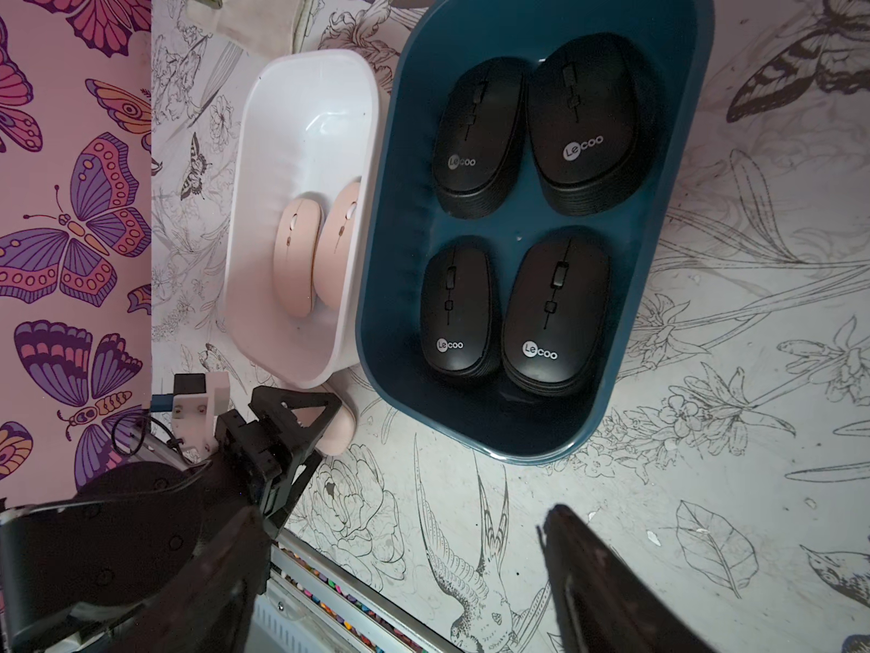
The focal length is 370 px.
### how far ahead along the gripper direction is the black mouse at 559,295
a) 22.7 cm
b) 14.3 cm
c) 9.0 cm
b

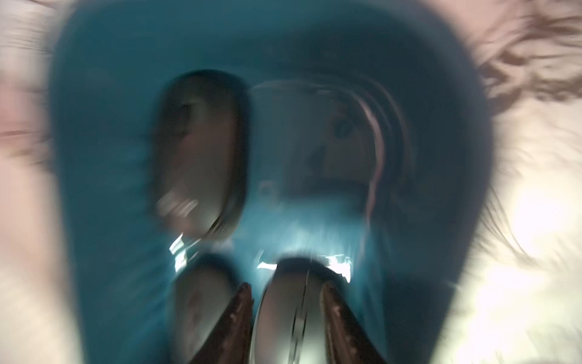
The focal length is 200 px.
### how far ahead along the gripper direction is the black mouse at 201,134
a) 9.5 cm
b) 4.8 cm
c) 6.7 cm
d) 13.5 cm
b

